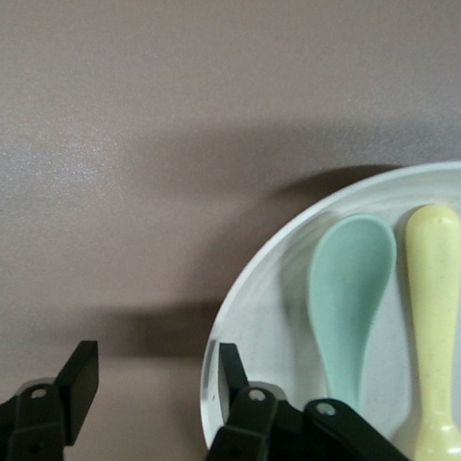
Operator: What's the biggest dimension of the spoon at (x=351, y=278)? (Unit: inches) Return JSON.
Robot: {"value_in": 3.0}
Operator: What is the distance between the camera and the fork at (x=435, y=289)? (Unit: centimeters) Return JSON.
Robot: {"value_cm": 16.7}
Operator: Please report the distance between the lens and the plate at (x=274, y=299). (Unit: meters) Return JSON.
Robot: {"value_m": 0.175}
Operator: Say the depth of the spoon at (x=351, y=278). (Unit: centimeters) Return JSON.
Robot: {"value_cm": 16.3}
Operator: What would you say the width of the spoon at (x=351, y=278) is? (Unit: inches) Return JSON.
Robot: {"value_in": 1.3}
